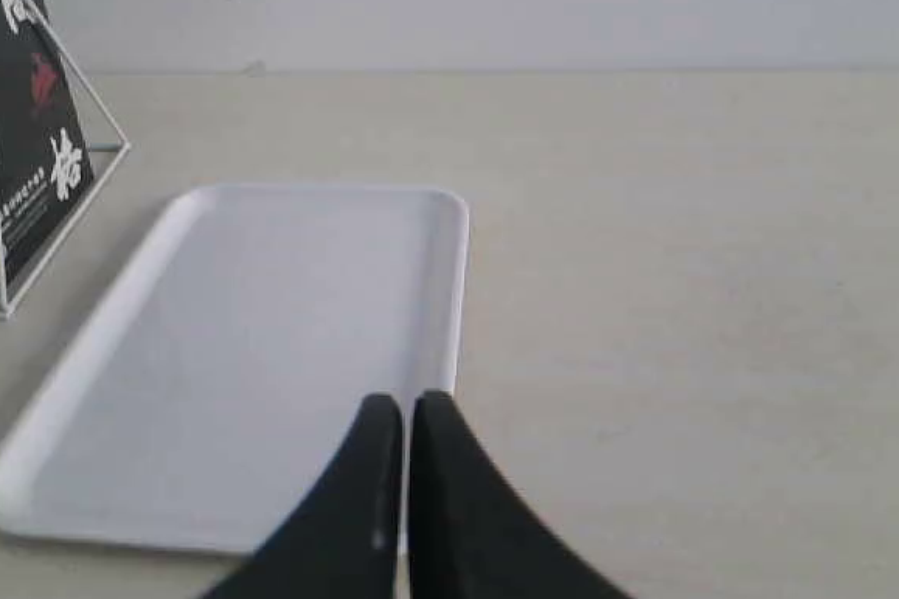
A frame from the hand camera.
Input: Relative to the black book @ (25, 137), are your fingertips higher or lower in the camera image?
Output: In the camera image, the fingertips appear lower than the black book @ (25, 137).
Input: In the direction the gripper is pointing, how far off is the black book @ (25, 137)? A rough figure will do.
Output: Roughly 14 inches.
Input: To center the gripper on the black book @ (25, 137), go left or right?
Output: The answer is left.
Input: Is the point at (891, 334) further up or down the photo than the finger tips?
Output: The point at (891, 334) is further up in the photo.
